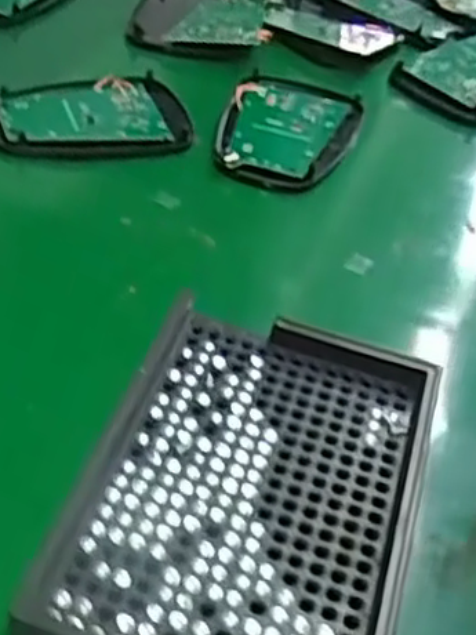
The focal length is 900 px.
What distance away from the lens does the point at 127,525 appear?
0.814ft

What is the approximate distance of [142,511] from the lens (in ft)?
0.83

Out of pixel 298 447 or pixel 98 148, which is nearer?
pixel 298 447

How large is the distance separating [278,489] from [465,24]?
1.305ft

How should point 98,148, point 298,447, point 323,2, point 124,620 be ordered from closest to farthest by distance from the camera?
point 124,620 < point 298,447 < point 98,148 < point 323,2

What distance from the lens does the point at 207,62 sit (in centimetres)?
49.6

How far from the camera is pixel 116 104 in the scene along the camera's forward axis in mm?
438

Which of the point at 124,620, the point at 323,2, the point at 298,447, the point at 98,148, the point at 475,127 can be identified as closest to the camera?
the point at 124,620

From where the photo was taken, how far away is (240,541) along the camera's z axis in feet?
0.82

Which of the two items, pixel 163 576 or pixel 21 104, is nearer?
pixel 163 576

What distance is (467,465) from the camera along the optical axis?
0.31 meters

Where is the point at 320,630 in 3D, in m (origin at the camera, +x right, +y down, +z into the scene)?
(0.021, 0.081, 0.235)

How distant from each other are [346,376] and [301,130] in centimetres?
17.7

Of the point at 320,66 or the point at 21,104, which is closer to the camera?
the point at 21,104

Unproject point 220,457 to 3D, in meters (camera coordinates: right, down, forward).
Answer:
(-0.006, 0.043, 0.272)

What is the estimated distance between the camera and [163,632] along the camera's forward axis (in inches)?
8.91

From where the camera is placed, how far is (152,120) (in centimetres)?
43.3

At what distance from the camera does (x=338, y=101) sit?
18.58 inches

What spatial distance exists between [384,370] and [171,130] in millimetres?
178

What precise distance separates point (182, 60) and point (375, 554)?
1.067 feet

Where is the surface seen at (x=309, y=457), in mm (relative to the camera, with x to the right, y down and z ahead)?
(22, 43, 278)

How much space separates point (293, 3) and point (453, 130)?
146mm

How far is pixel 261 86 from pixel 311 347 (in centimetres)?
20.4
